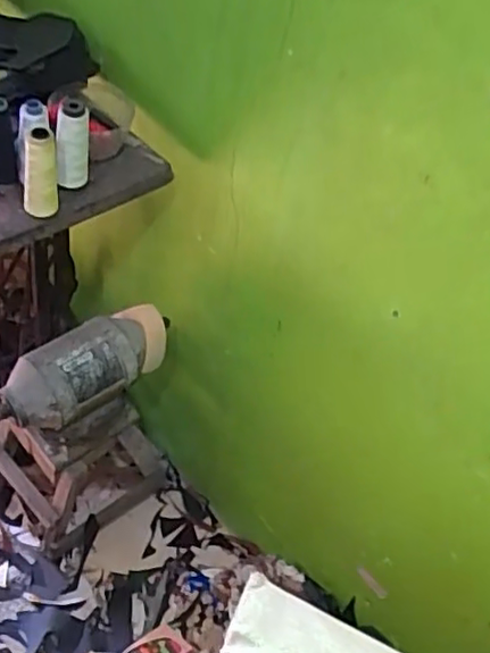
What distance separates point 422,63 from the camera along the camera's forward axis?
82.6 centimetres

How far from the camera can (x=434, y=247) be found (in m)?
0.91

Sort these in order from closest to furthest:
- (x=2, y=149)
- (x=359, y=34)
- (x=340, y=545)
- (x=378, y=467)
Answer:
(x=359, y=34), (x=2, y=149), (x=378, y=467), (x=340, y=545)

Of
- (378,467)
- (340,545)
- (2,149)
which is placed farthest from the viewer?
(340,545)

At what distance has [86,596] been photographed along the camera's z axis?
1.34 m

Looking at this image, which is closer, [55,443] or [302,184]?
[302,184]

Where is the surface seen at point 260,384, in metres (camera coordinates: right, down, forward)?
(0.024, 0.103, 1.263)

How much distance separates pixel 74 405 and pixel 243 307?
1.075ft

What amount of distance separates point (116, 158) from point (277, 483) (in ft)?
2.20

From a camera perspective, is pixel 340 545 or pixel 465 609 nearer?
pixel 465 609

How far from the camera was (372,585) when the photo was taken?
4.117ft

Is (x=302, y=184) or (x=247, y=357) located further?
(x=247, y=357)

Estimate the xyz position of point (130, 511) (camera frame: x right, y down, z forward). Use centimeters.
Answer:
(-24.7, 40.1, 150.7)

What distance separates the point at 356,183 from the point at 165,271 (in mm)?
522

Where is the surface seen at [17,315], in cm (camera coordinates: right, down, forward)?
(-44.5, -2.2, 137.9)

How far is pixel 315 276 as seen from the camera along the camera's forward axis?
107.7 centimetres

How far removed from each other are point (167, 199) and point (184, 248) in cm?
8.9

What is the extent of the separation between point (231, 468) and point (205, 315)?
340 mm

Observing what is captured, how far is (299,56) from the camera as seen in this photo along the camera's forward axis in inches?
37.17

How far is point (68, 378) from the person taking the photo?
1.10 metres

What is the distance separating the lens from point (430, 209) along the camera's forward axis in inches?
35.23

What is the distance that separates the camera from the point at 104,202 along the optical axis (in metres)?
1.02

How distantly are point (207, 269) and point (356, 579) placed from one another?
0.61 m
